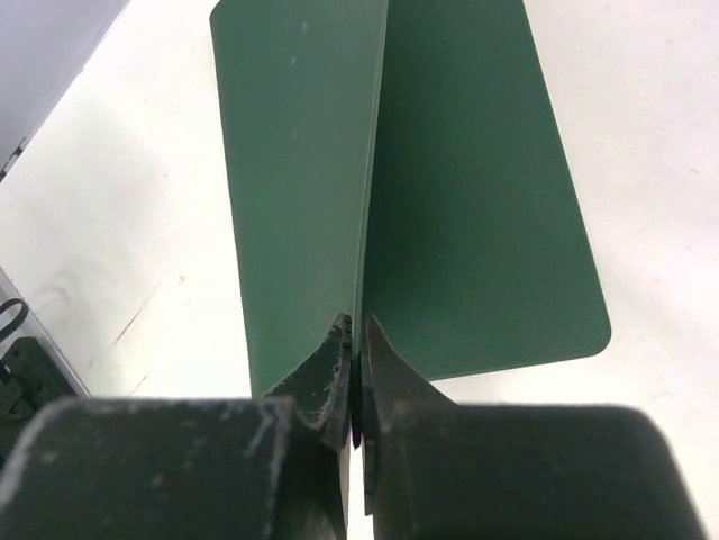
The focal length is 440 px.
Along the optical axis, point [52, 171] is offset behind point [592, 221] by 0.128m.
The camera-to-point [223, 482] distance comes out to 0.031m.
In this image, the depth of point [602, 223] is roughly 0.249m.
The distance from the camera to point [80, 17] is 0.412m.
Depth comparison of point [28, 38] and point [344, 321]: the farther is point [28, 38].
